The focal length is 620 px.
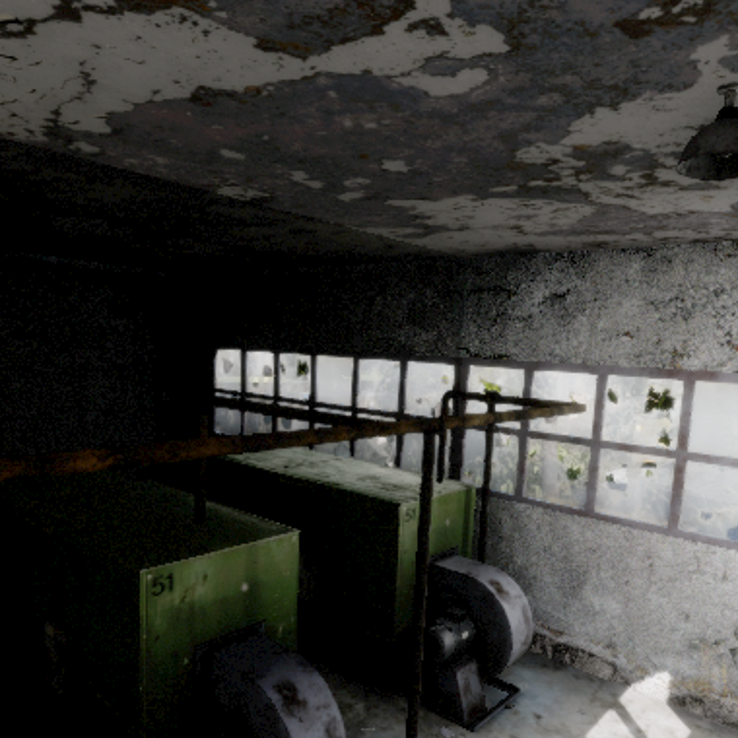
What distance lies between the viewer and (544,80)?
4.03 m

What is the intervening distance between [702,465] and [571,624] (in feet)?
76.2

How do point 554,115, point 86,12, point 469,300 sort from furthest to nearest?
point 469,300, point 554,115, point 86,12

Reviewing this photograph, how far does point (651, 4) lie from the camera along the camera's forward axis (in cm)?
313

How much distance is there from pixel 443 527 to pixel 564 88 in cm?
697

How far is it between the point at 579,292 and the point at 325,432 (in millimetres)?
6723

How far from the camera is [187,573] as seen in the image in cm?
619

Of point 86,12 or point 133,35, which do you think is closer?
point 86,12

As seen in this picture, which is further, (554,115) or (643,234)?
(643,234)

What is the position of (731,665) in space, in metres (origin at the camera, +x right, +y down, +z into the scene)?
(5.23, 4.29, 8.45)

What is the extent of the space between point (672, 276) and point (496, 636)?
584 centimetres

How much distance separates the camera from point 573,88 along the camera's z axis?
13.5 feet

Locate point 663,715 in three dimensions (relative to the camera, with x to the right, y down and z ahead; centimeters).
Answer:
(438, 517, 866)

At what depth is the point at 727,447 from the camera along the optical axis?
35971mm

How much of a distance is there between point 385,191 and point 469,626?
6.05 metres

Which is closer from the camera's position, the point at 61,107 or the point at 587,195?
the point at 61,107

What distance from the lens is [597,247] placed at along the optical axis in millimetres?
9770

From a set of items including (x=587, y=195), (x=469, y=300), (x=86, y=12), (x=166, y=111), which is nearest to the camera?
(x=86, y=12)

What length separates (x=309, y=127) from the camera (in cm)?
513

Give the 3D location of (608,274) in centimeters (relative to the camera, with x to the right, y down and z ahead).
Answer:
(376, -142, 981)

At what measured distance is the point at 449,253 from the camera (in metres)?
11.2

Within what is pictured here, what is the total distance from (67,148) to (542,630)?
982cm

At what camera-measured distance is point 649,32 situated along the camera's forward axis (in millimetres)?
3380
